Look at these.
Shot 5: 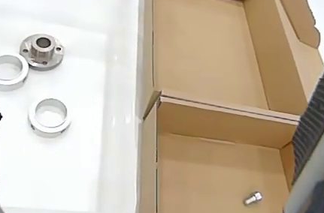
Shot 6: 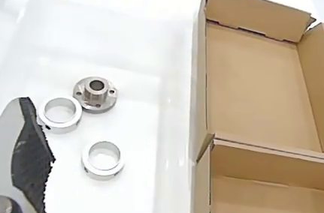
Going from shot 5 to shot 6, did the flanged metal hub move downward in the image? Yes
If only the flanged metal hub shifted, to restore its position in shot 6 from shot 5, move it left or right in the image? Right
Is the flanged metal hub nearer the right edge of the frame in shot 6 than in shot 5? Yes
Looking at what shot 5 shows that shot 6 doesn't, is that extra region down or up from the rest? Down
